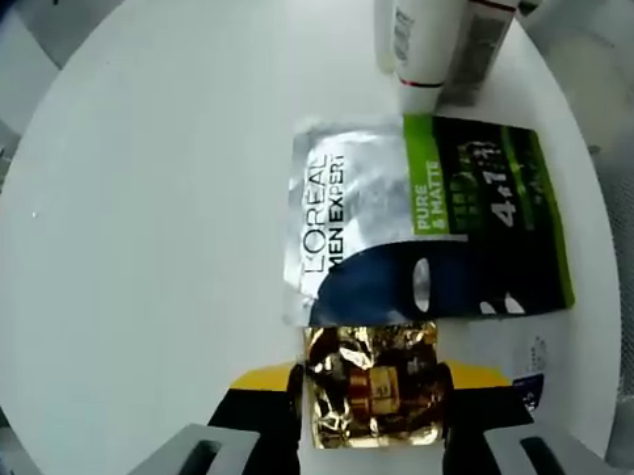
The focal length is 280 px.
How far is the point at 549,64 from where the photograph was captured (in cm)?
15.2

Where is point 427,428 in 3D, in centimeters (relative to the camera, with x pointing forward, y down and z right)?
(10.2, 9.2, 4.9)

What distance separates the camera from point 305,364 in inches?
4.83

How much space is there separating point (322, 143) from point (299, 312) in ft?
0.304

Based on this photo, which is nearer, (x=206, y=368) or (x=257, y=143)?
(x=206, y=368)

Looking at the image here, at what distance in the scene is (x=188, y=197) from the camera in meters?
0.164

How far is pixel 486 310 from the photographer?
112 millimetres

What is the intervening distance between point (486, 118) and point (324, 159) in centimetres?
10.8

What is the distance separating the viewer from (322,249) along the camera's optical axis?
13.5cm

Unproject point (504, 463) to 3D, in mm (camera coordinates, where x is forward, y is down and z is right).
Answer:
(34, 50, 38)

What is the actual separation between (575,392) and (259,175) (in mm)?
227

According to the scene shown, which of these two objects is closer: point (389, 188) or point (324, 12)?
point (389, 188)

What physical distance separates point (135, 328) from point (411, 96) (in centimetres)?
21.6

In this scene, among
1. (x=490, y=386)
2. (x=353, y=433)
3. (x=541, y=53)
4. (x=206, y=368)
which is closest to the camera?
(x=490, y=386)

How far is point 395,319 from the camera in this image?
0.392 ft

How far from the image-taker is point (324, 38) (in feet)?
0.622

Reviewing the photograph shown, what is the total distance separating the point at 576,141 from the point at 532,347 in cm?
15.5

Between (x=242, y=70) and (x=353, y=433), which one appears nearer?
(x=353, y=433)

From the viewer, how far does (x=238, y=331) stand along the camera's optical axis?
0.134 meters

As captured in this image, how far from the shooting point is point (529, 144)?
13.2cm

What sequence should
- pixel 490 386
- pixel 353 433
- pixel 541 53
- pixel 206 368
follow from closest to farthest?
1. pixel 490 386
2. pixel 353 433
3. pixel 206 368
4. pixel 541 53

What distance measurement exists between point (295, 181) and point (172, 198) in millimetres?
87

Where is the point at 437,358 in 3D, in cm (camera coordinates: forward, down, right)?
(11.2, 5.7, 5.5)
